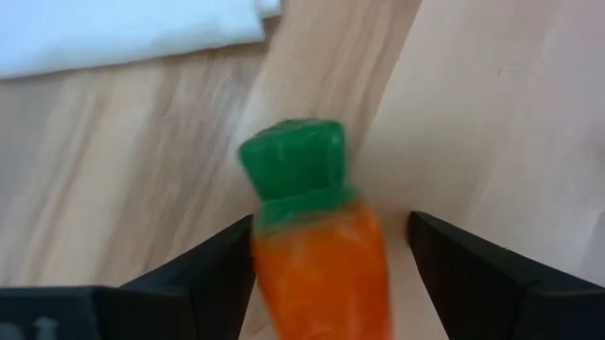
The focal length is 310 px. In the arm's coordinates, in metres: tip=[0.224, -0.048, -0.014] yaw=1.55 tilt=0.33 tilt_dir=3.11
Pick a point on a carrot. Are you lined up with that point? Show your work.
Carrot: pixel (318, 250)
Going straight down, the gripper lands at: (333, 226)
Error right in the image: about -0.007 m
Error up in the image: about 0.000 m
Image right, in the arm's axes = (cos(yaw), sin(yaw)) = (cos(1.55), sin(1.55)) = (0.021, 1.000)
Image up, in the arm's axes = (-sin(yaw), cos(yaw)) = (-1.000, 0.021)
Move = error right * image right + error up * image up = -0.007 * (0.021, 1.000) + 0.000 * (-1.000, 0.021) = (0.000, -0.007) m
Goal = tip + move = (0.224, -0.048) + (0.000, -0.007) = (0.224, -0.055) m
Length of the move = sqrt(0.000^2 + (-0.007)^2) = 0.007 m
Lined up (within 0.02 m)? 0.007 < 0.02, so yes
